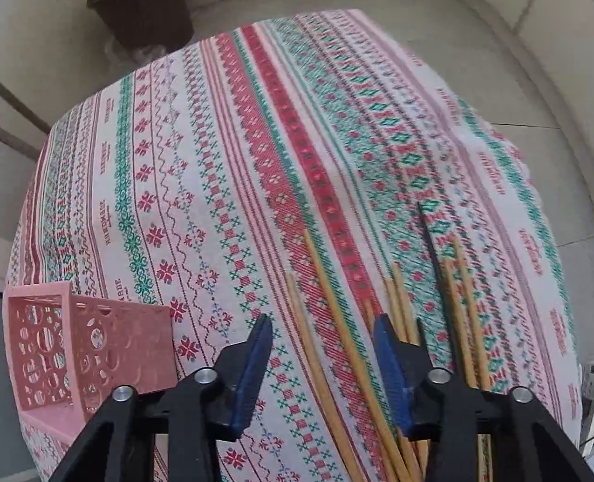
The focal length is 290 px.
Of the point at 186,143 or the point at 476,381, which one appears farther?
the point at 186,143

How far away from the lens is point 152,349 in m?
0.150

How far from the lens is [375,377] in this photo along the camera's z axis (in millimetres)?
166

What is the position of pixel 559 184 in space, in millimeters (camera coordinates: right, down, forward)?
(587, -139, 436)

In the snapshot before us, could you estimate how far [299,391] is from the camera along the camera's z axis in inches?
6.67

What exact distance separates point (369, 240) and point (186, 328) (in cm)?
14.3

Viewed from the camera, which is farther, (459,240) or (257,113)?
(257,113)

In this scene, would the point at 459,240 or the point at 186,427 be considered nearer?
the point at 186,427

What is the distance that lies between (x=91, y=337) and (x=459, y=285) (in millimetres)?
219

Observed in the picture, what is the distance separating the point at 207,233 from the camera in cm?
19.9

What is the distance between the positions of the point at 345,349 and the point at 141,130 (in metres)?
0.257

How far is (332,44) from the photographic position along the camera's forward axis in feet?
0.777

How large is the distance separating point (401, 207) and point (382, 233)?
0.025 meters

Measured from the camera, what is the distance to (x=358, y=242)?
0.620ft

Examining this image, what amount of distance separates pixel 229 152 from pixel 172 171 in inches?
1.98

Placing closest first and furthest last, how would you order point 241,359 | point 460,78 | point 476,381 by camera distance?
point 241,359 → point 476,381 → point 460,78

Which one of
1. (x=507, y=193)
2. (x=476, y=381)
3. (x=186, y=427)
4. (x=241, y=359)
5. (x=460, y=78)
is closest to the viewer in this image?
(x=186, y=427)

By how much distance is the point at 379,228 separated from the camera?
0.189 m

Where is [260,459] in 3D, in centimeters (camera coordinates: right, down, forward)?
(-3.0, 15.4, 15.9)

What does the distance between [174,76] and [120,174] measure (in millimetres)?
117

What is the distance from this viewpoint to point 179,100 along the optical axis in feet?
0.769

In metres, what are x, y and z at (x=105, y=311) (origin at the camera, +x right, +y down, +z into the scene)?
(-0.094, 0.032, 0.114)

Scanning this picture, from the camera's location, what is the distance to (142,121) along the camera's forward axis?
0.234 meters
